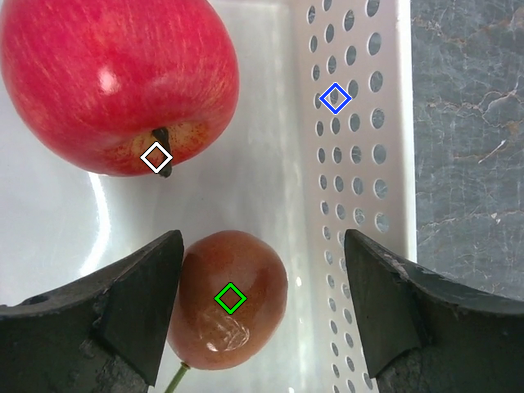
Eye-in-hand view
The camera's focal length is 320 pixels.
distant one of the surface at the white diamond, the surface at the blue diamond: the surface at the blue diamond
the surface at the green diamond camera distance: 13 centimetres
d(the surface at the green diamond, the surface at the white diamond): 6 centimetres
